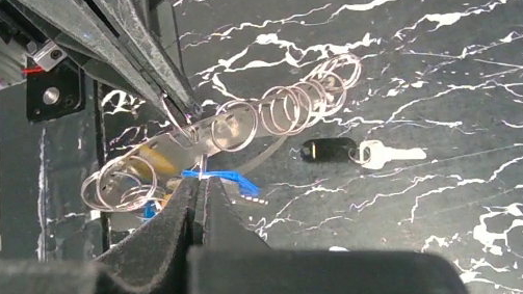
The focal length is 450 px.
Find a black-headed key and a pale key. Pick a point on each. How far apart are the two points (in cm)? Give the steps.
Black-headed key: pixel (328, 151), depth: about 39.4 cm
Pale key: pixel (396, 155), depth: about 37.7 cm
Gap in the image plane: about 5.4 cm
Depth gap = 39.4 - 37.7 = 1.7 cm
Distance = sqrt(gap in the image plane^2 + depth gap^2) = sqrt(5.4^2 + 1.7^2) = 5.7 cm
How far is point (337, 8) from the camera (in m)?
0.44
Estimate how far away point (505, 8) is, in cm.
39.0
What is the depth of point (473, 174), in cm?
35.7
